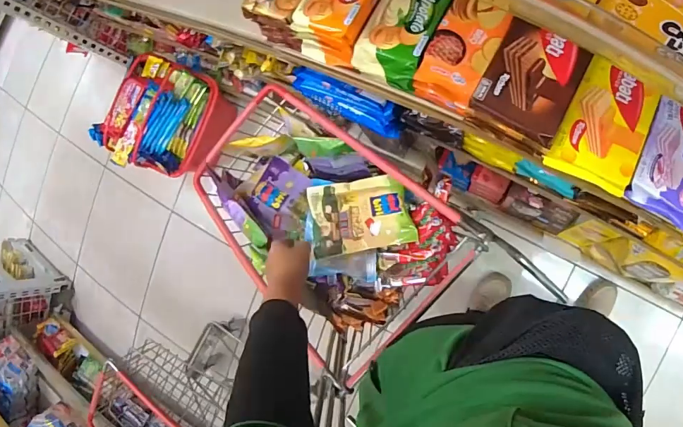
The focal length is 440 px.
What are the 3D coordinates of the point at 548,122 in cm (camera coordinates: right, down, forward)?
(18.1, -8.5, 35.2)

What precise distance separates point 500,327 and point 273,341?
21.7 centimetres

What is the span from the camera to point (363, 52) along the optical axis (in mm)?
415

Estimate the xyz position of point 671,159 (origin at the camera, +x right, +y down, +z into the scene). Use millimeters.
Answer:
(317, -60, 333)

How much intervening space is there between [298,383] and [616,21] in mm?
383

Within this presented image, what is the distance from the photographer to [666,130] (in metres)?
0.33

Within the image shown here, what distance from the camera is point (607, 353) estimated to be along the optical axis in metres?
0.31

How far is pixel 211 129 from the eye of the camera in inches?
45.67

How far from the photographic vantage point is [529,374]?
306 millimetres

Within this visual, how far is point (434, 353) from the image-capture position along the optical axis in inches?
15.47

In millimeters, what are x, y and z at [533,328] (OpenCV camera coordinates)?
(169, 103, 351)

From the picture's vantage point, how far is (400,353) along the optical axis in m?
0.43

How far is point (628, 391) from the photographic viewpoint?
0.30 meters

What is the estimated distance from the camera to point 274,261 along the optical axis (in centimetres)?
53.0
